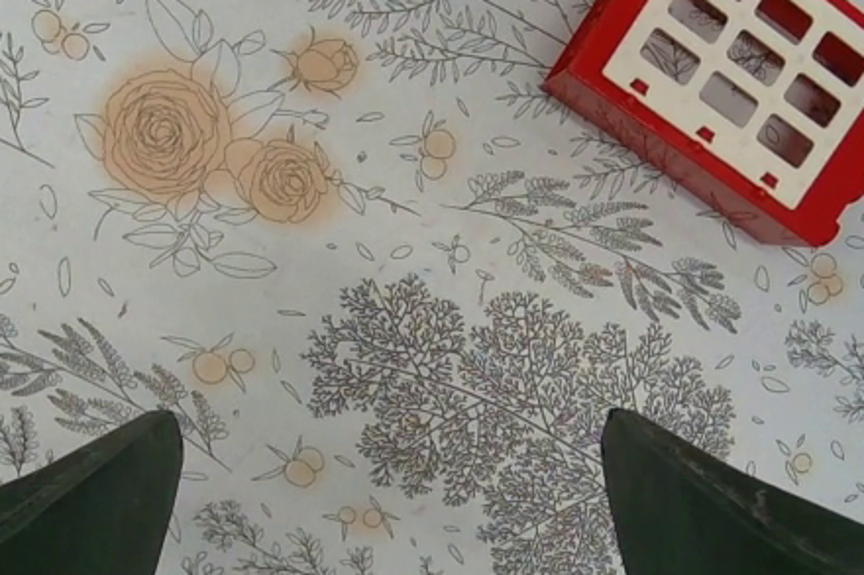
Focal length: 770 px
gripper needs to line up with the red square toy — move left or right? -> right
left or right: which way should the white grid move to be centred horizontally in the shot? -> left
